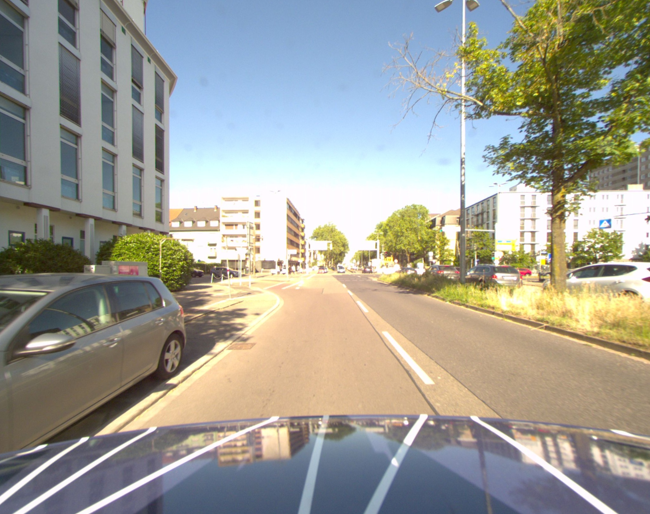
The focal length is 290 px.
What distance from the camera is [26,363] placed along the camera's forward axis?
2058 mm

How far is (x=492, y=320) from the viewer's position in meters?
8.43

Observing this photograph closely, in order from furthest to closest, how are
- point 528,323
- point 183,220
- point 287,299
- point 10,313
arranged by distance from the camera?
point 183,220 > point 287,299 > point 528,323 > point 10,313

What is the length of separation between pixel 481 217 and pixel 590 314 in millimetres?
77126

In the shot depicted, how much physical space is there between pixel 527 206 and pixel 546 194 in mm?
69758

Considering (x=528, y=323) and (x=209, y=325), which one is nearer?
(x=528, y=323)

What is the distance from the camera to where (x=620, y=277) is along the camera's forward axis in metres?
8.12

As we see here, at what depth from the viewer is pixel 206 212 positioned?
2878 inches

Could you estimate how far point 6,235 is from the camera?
1200 cm

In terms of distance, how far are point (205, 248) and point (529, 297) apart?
6861cm

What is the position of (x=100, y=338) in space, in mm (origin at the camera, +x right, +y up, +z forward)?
(-2261, -822, 2879)

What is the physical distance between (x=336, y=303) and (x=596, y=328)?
8.67m

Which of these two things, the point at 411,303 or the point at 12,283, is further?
the point at 411,303

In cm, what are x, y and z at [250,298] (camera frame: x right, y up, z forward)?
(-391, -221, 1507)

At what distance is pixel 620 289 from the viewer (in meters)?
7.91

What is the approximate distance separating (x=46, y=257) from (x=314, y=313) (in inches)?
335

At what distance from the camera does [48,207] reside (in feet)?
41.1

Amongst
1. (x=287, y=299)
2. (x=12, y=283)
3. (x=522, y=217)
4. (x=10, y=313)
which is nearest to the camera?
(x=10, y=313)

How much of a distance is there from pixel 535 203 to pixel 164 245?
254ft

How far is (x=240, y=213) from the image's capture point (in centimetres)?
6814

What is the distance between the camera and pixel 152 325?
373 centimetres

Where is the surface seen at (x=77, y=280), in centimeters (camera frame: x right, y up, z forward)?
(-796, -75, 930)

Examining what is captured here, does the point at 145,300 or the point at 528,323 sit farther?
the point at 528,323
